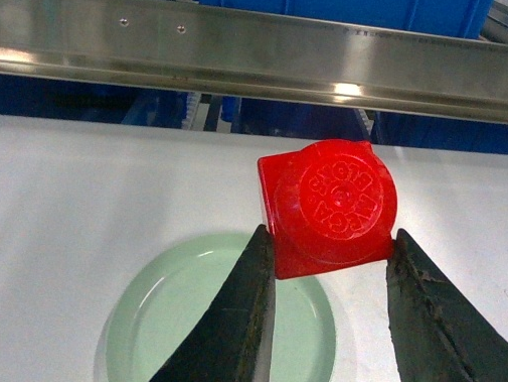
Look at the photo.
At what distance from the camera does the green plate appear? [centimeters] 36.0
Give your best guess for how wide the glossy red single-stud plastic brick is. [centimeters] 3.2
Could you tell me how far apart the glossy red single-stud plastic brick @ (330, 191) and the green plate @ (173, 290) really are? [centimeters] 31.2
